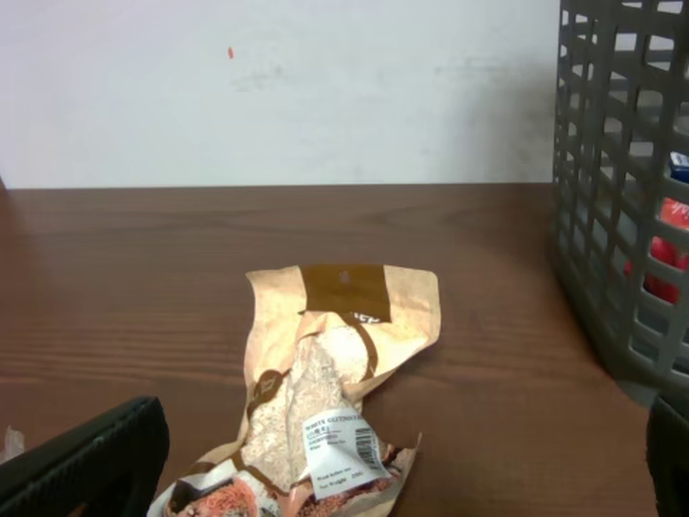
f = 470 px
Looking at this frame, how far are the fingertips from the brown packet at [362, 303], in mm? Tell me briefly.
My estimate: 243 millimetres.

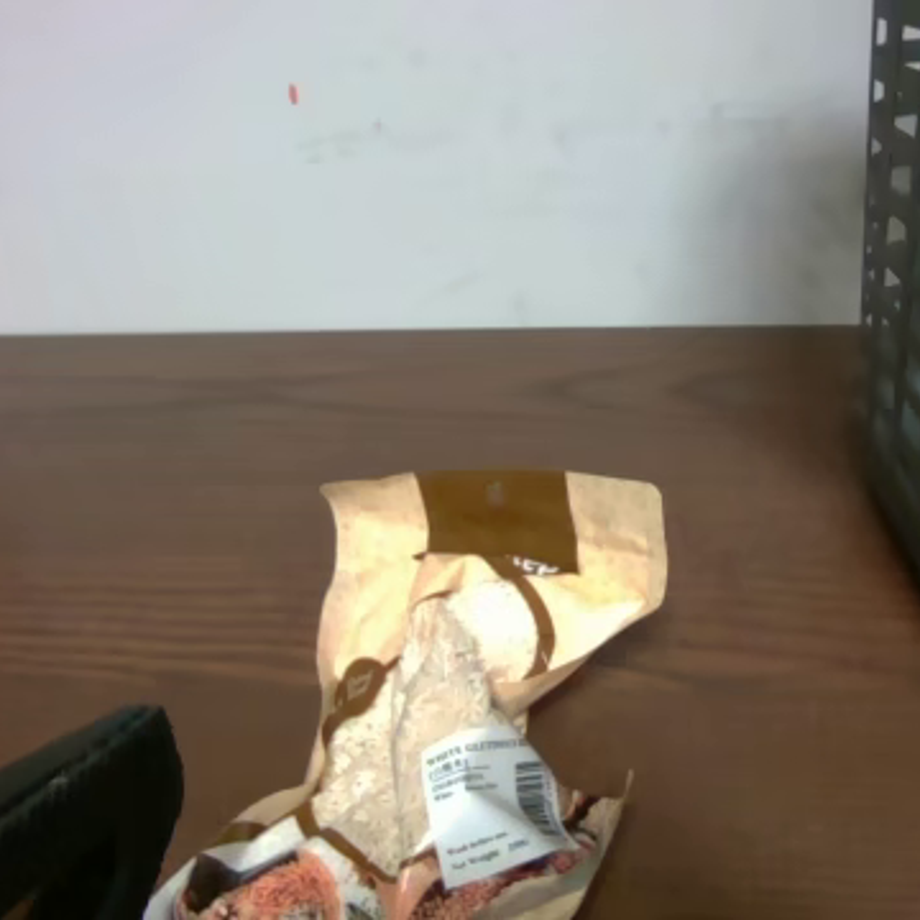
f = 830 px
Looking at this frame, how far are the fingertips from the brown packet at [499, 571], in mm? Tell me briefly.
My estimate: 238 millimetres.

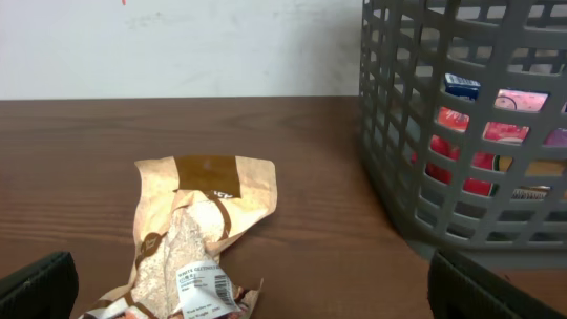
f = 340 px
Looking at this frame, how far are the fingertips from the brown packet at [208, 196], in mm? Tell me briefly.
My estimate: 238 millimetres.

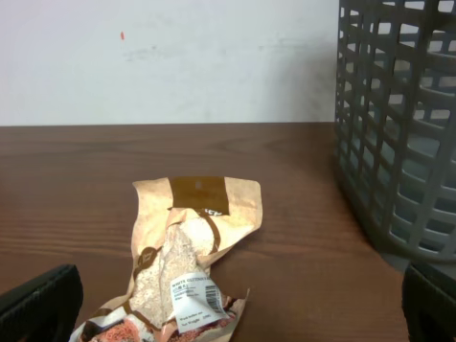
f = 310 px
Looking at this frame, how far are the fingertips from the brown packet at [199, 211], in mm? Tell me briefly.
My estimate: 241 millimetres.

